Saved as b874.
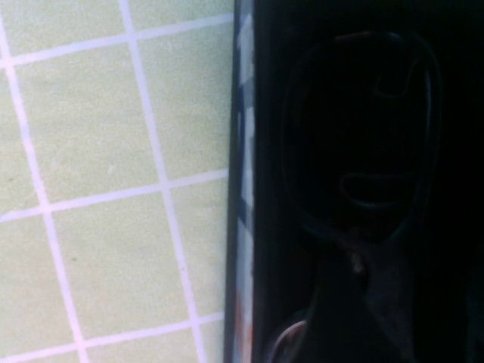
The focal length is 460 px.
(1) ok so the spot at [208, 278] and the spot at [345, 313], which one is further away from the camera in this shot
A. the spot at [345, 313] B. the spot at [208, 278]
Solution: B
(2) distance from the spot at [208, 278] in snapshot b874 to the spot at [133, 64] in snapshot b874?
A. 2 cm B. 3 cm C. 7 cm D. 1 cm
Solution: C
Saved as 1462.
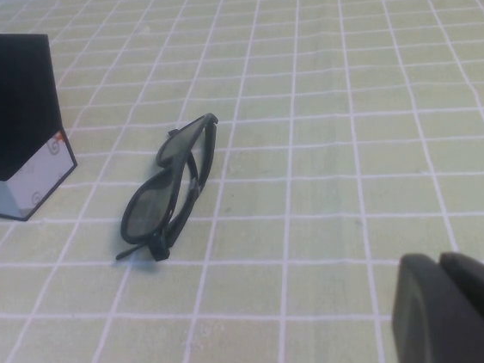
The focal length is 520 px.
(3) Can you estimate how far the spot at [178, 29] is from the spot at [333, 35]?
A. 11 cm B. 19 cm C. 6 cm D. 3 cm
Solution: B
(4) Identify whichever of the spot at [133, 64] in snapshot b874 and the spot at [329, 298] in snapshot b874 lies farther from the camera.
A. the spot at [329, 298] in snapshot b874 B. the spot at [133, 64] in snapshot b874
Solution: B
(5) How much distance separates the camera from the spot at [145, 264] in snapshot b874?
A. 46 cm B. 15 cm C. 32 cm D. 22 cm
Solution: B
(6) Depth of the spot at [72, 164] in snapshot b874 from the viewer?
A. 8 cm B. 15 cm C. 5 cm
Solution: B
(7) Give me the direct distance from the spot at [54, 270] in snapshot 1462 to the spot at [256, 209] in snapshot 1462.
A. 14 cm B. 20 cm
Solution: A
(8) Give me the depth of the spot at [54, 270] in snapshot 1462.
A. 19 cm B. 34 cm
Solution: B
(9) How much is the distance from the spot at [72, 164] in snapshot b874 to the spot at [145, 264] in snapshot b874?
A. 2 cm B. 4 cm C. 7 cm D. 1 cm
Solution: B
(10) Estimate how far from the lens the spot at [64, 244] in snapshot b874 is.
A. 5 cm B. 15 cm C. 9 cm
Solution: B
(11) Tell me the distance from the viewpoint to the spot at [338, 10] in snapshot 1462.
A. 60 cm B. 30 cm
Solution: A
